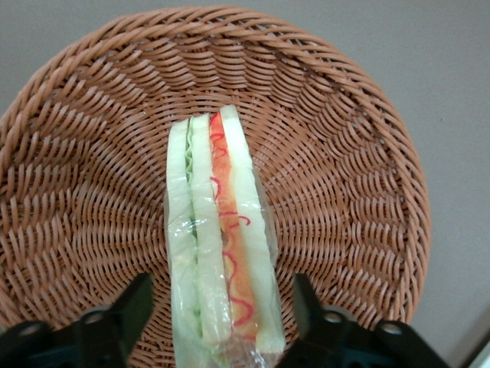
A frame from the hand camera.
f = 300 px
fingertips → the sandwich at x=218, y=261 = 33 millimeters.
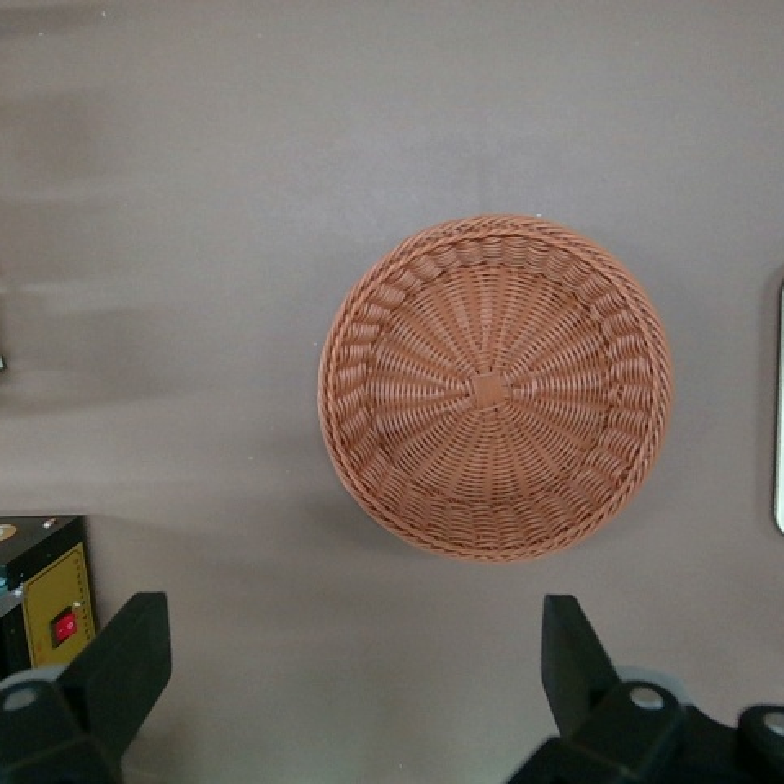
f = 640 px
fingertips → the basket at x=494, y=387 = 418 millimeters.
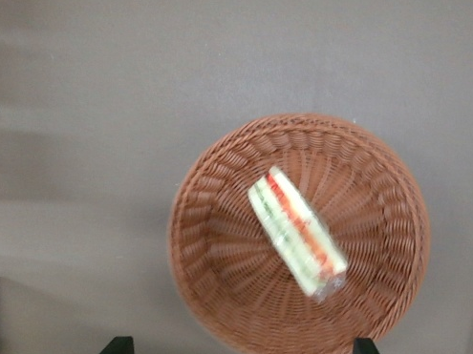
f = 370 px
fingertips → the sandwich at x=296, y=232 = 213 millimeters.
